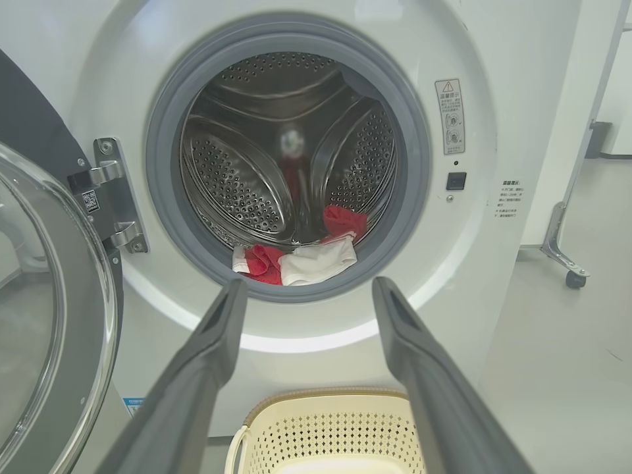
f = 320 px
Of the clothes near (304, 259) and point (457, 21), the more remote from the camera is the clothes near (304, 259).
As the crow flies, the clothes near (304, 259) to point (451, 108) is ten inches.
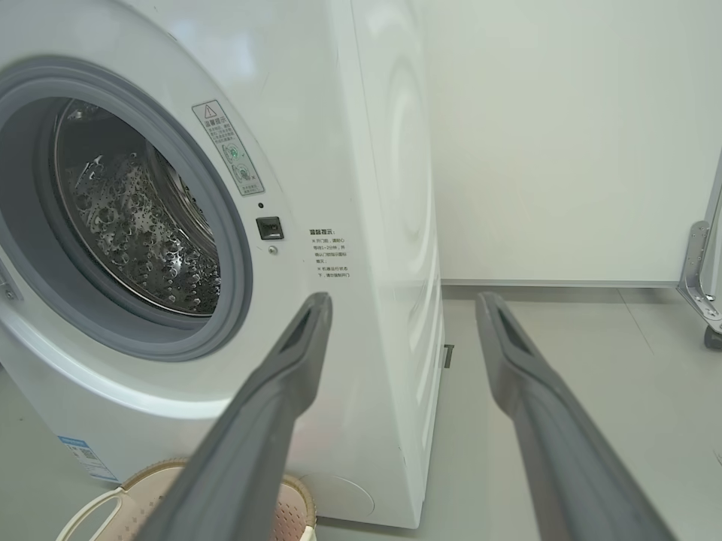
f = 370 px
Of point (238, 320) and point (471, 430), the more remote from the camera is point (471, 430).
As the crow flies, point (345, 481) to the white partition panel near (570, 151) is thirty-one inches.
